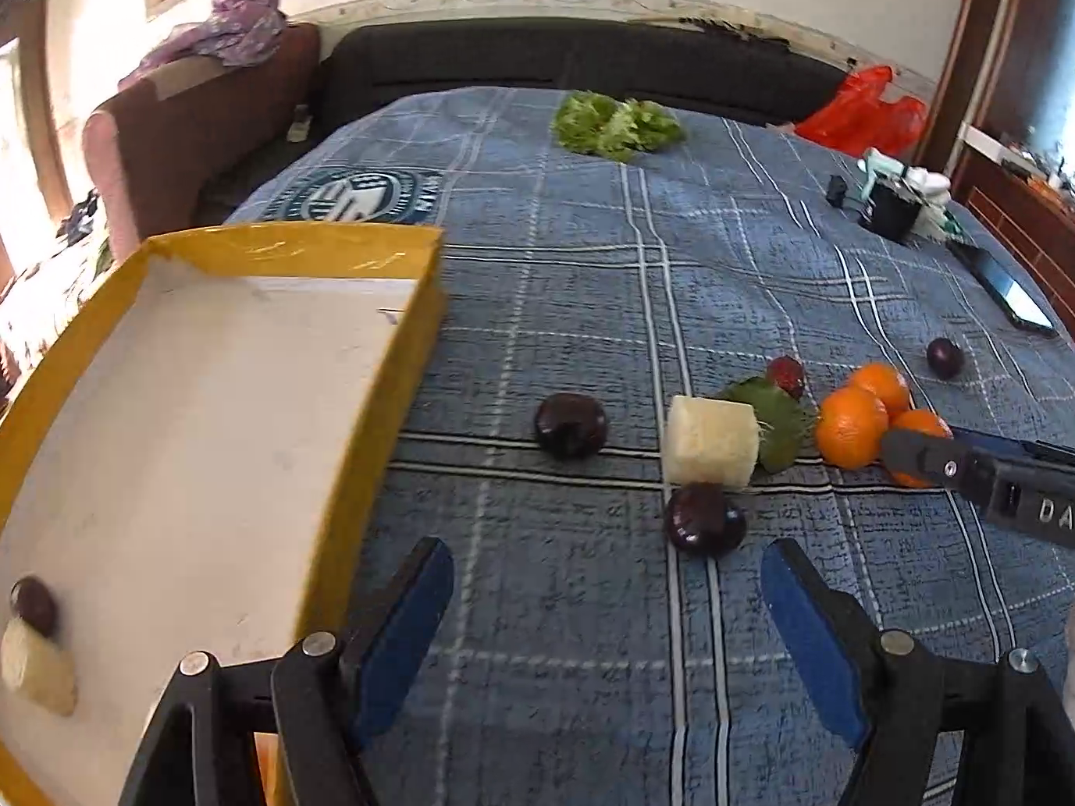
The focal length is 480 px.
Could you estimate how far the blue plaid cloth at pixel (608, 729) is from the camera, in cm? 12.4 cm
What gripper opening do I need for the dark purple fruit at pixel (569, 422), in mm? 27 mm
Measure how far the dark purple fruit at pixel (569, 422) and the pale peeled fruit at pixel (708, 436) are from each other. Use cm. 5.1 cm
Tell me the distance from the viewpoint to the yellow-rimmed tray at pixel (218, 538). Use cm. 13.5 cm
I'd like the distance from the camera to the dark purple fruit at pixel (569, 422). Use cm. 17.9 cm
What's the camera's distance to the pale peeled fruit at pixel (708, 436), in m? 0.169 m
